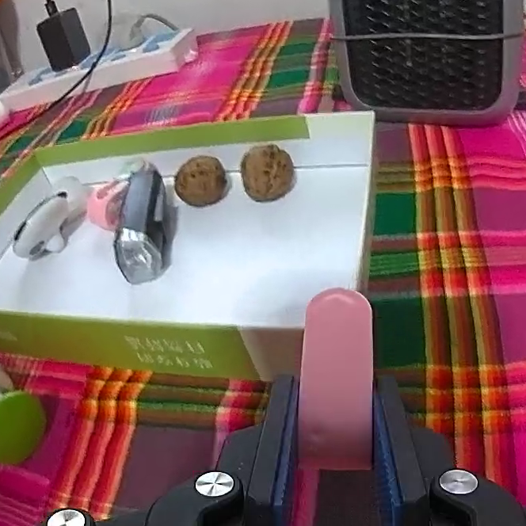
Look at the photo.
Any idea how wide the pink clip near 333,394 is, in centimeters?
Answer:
roughly 1.7 cm
